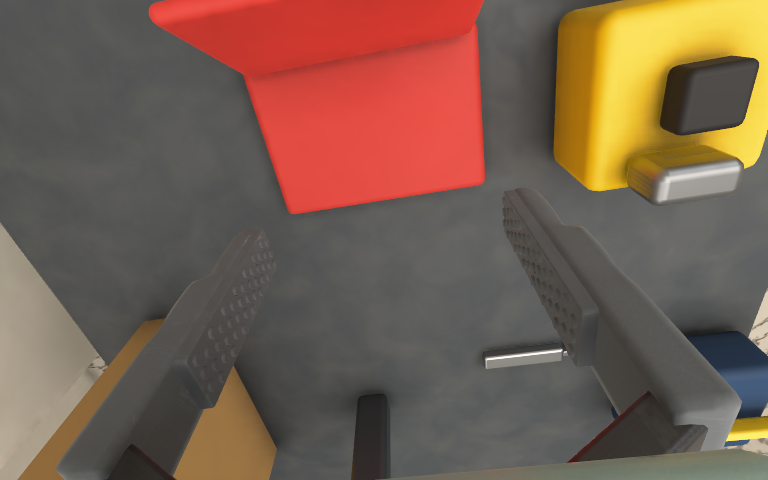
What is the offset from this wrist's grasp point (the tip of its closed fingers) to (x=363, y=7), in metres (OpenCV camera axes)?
(-0.008, -0.090, 0.022)

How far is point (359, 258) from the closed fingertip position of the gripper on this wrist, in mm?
176

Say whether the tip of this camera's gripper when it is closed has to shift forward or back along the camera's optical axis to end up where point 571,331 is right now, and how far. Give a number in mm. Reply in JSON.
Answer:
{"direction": "back", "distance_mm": 54}

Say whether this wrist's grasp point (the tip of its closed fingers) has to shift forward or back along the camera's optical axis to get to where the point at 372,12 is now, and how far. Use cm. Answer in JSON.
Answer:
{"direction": "forward", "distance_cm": 2.8}

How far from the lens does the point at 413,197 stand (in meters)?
0.282

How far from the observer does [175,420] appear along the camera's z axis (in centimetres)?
8.2

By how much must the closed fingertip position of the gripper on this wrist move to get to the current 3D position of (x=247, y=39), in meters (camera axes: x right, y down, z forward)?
(-0.059, -0.083, 0.035)

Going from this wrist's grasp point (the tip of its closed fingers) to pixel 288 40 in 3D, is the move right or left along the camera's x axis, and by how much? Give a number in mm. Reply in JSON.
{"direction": "left", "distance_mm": 43}

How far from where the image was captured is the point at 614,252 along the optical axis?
30.3cm

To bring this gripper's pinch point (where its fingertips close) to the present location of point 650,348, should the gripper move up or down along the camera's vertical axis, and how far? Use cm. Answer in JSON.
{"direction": "down", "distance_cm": 2.1}

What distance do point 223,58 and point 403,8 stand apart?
0.089m

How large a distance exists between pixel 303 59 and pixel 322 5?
0.062 m

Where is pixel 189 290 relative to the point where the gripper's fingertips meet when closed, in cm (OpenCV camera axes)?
(-5.3, 1.7, -2.9)

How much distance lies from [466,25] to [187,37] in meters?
0.130

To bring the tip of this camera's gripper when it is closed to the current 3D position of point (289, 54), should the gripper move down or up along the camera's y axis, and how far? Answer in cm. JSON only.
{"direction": "up", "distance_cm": 9.0}

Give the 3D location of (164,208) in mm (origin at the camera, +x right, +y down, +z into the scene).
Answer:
(-162, -23, 289)

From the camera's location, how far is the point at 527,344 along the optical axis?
0.352m

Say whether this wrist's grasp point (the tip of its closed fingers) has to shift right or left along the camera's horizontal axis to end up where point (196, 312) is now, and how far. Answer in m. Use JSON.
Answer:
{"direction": "left", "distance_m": 0.046}

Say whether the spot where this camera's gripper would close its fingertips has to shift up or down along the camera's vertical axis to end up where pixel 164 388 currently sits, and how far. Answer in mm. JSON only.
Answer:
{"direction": "down", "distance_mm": 34}

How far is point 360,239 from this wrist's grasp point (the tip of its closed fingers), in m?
0.166
